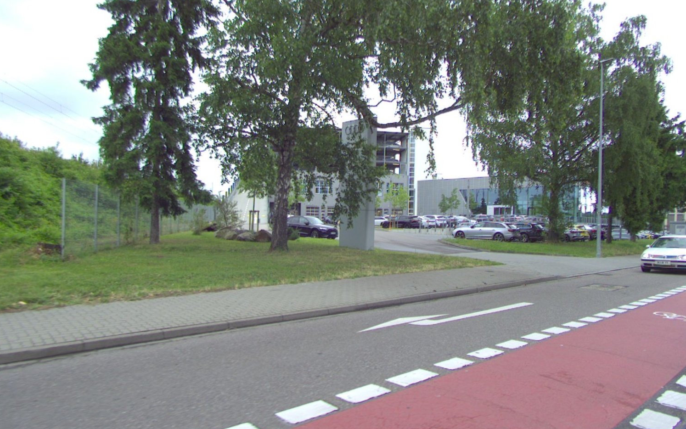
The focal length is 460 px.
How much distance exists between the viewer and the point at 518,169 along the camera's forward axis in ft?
92.4

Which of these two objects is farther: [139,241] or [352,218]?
[352,218]

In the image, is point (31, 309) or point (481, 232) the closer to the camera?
point (31, 309)

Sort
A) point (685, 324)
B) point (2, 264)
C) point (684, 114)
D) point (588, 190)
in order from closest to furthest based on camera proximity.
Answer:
point (685, 324), point (2, 264), point (588, 190), point (684, 114)

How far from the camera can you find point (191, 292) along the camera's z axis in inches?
341

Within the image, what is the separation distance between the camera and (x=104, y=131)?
16.2 m

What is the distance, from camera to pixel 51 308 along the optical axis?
6657 mm

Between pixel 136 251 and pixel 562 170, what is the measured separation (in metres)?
24.2

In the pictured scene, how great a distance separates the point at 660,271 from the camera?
1818 centimetres

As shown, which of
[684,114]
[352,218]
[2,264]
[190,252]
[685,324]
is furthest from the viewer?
[684,114]

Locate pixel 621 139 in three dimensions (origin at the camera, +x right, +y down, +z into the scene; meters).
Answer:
(15.37, -3.96, 26.85)

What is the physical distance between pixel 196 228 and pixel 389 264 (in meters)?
13.6

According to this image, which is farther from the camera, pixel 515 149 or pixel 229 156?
pixel 515 149

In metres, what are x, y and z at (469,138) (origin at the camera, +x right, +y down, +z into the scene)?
(9.16, -5.27, 34.19)

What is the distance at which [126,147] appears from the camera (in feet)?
61.1

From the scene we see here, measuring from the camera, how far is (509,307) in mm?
9020

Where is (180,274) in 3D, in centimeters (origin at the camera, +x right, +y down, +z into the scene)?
(-373, 133, 1014)

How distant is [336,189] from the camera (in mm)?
18458

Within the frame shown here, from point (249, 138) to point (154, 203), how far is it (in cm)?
514

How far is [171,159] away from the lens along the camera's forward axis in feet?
59.2

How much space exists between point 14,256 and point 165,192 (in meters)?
5.80

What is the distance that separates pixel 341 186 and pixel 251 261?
8.39m

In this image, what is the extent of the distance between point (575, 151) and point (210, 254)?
868 inches
